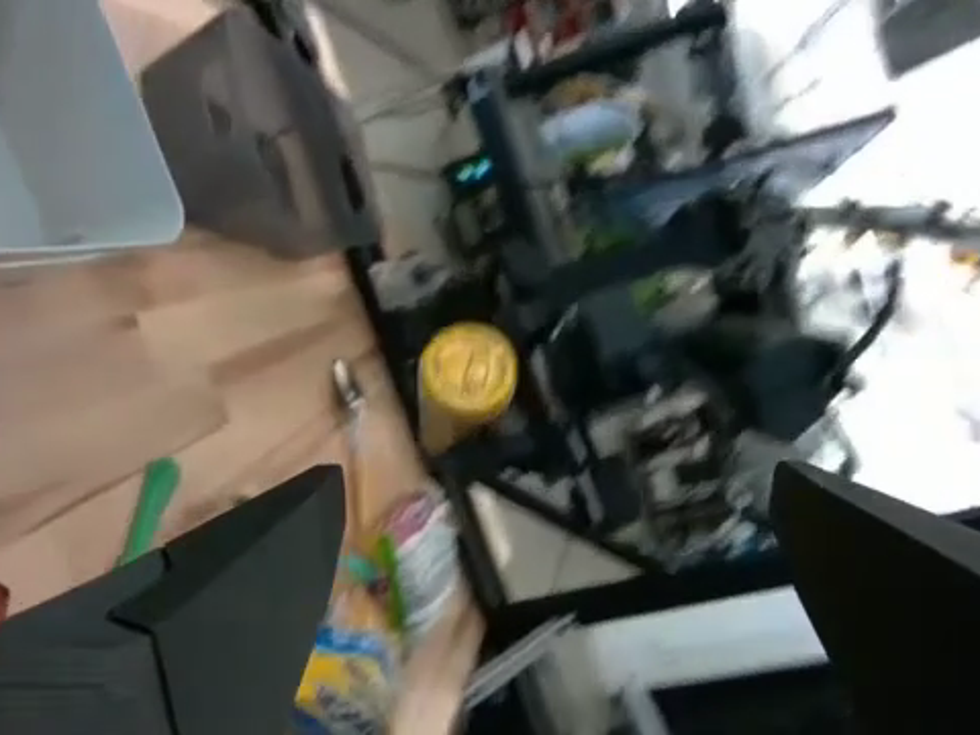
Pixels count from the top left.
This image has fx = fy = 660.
**Would the NumPy slice img[:, img.shape[1] // 2:] include the part of the white bin at pixel [3, 164]?**
no

**Taking max over x of the image's centre point and the white bin at pixel [3, 164], which would be picked, the centre or the object?**
the centre

